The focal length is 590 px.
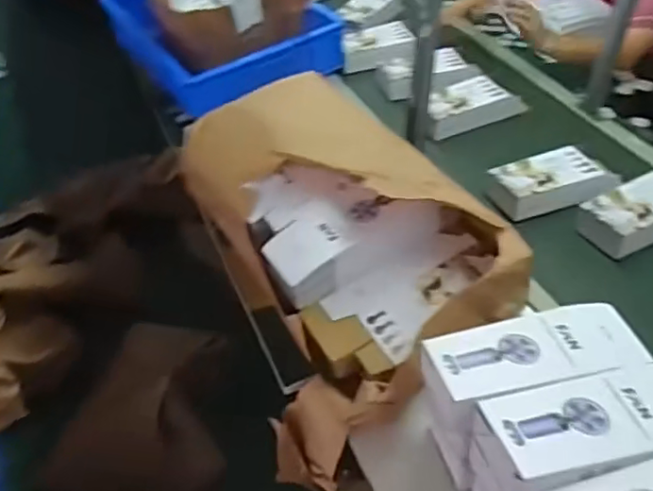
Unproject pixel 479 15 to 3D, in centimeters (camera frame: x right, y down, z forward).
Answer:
(35.9, -53.7, 137.9)

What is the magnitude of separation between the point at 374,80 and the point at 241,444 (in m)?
0.881

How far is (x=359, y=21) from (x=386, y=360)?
925 millimetres

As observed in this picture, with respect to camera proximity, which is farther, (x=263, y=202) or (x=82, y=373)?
(x=82, y=373)

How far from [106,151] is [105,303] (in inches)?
45.78

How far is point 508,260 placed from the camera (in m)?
0.753

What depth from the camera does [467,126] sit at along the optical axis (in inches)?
46.33

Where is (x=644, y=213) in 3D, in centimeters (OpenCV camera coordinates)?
(50.4, -5.0, 93.2)

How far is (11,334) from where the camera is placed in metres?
1.530

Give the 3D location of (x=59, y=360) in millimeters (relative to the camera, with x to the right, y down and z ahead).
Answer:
(-710, 306, 1571)

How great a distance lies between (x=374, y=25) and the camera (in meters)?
1.394

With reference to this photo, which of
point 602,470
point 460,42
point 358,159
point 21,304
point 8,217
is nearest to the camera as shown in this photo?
point 602,470

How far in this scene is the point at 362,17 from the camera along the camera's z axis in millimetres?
1410

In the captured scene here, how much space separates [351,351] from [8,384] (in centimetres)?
66.4

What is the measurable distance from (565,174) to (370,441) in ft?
1.863

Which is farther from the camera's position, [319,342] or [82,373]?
[82,373]

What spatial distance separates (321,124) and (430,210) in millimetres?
230

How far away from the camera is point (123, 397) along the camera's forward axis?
149.3 centimetres

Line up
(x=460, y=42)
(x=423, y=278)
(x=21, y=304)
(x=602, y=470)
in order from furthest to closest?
(x=21, y=304)
(x=460, y=42)
(x=423, y=278)
(x=602, y=470)

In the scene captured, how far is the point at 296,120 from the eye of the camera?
3.177ft

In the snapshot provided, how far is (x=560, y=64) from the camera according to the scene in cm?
126.3

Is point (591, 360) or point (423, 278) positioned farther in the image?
point (423, 278)

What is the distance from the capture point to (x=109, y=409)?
1.477 m
